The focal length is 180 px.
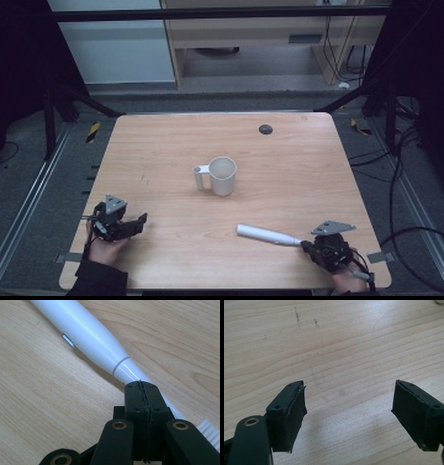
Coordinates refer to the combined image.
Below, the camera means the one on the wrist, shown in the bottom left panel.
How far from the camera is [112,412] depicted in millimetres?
121

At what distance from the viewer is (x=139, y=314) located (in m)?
0.14

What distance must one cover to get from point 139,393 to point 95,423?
4.7cm

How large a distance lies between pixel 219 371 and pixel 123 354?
72 millimetres

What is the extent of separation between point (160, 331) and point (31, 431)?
0.12 meters

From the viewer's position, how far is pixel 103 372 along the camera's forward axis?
0.13m

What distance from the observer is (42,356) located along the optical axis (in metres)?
0.14

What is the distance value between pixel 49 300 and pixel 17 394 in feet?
0.24

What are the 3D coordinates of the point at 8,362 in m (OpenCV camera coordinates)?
(-0.078, -0.015, 0.146)

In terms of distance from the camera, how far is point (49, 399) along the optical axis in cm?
13.1

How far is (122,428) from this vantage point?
6.8cm

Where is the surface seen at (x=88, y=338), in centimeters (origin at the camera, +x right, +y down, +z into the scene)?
(-1.4, -3.0, 12.5)

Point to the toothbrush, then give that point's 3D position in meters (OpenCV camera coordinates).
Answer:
(85,329), at (-0.016, -0.037, 0.127)

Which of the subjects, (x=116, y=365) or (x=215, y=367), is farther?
(x=215, y=367)

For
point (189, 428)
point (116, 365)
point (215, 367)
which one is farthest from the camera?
point (215, 367)

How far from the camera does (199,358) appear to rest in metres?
0.13

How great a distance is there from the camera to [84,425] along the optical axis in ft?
0.40

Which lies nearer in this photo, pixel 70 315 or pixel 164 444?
pixel 164 444
